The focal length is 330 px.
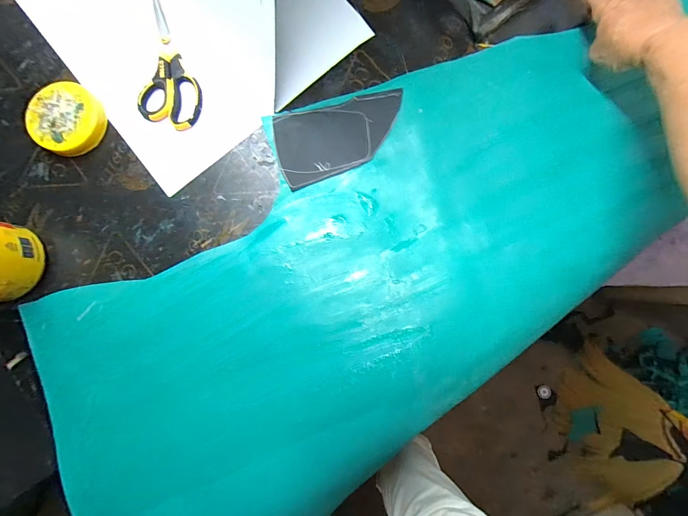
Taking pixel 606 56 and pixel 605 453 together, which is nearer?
pixel 606 56

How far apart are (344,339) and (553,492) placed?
1133 millimetres

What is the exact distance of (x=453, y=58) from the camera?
0.427 metres

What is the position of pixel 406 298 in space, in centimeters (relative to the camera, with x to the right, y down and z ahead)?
(7.5, 4.9, 39.2)

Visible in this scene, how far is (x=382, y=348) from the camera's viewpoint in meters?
0.387

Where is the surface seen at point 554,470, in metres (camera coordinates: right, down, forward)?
(0.676, 0.681, 1.054)

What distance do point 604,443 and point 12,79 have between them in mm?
1585

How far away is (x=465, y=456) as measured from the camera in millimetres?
1078

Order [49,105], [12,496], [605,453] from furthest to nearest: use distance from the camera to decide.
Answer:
[605,453]
[12,496]
[49,105]

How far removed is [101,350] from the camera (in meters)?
0.419

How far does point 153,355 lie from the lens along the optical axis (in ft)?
1.390

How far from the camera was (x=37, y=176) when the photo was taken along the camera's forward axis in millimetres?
405

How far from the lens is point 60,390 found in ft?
1.349

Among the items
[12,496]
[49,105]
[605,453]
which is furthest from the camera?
[605,453]

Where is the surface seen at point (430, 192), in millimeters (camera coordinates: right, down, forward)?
(107, -82, 408)

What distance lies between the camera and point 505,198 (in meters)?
0.402

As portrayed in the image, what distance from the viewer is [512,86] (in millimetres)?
417

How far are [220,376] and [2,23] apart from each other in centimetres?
53.4

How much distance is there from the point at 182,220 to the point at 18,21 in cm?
33.5

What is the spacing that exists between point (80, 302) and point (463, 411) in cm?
110.4

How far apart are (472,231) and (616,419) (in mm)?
1061

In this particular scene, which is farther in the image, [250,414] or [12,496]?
[12,496]

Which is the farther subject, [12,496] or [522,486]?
[522,486]
